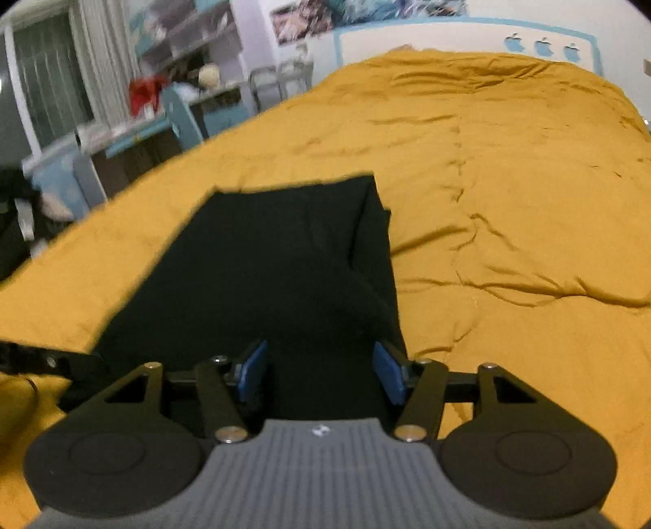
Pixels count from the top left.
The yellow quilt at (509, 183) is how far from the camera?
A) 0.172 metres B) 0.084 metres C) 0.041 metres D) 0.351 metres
D) 0.351 metres
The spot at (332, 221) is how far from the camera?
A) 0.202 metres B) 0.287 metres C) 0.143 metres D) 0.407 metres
B) 0.287 metres
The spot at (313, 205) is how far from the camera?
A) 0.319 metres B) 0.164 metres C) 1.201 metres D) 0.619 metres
A) 0.319 metres
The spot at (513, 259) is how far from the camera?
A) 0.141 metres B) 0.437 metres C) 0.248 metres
C) 0.248 metres
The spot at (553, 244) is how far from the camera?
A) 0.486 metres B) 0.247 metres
B) 0.247 metres
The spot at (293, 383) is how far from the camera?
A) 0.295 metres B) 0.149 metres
B) 0.149 metres
